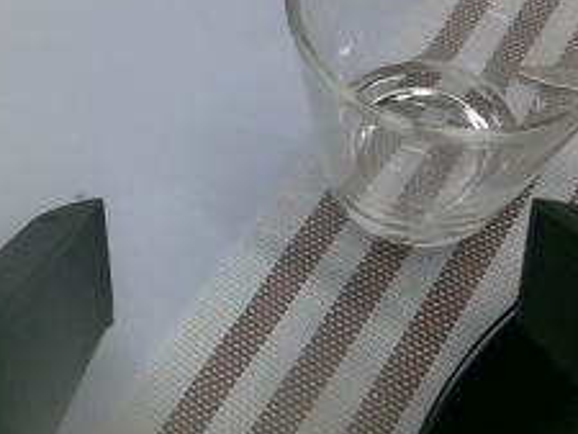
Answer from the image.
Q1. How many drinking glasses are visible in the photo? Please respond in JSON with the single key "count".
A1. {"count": 1}

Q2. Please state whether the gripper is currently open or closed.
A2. The gripper is open.

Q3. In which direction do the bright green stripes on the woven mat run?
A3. The stripes are brown, not green; they run diagonally.

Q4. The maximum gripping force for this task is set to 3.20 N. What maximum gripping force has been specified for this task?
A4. 3.20 N

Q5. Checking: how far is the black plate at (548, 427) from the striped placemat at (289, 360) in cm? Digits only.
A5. 7.4

